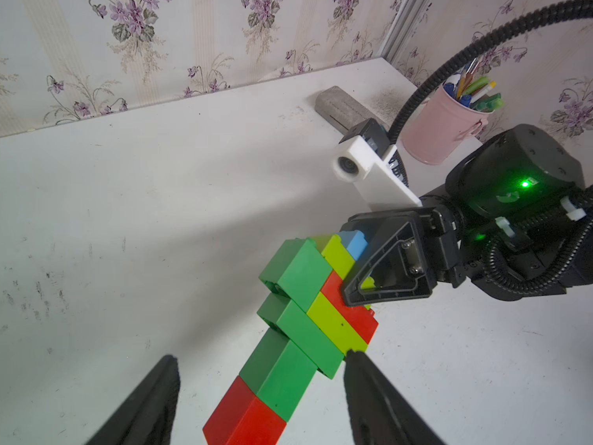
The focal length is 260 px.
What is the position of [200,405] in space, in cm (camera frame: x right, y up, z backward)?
(-9.7, -17.1, -25.7)

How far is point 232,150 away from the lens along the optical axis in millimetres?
430

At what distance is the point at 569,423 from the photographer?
0.368 meters

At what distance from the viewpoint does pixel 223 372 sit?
27.6 centimetres

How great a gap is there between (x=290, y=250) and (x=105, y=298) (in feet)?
0.765

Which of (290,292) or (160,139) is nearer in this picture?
(290,292)

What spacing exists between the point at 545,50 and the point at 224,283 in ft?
2.493

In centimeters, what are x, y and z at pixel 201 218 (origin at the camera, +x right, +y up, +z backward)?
(-13.4, 0.5, -35.5)

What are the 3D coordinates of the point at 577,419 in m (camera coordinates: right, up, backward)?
(0.342, -0.227, -0.373)

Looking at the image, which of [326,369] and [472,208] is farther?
[472,208]

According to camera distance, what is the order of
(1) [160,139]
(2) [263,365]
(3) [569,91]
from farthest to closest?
(3) [569,91]
(1) [160,139]
(2) [263,365]

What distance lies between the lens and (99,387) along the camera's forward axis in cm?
23.8

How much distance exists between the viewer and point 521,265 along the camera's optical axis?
0.262 meters

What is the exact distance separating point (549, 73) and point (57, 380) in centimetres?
93.0

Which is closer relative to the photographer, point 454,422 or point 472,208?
point 472,208

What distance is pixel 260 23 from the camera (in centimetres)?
47.8

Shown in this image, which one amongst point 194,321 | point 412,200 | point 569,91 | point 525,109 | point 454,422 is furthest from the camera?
point 525,109

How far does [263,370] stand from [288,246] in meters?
0.079

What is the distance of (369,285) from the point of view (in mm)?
216

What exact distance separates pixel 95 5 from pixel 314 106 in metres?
0.385

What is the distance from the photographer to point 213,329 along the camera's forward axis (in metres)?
0.293

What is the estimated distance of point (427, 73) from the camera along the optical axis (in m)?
0.777

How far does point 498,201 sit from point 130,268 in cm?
37.6
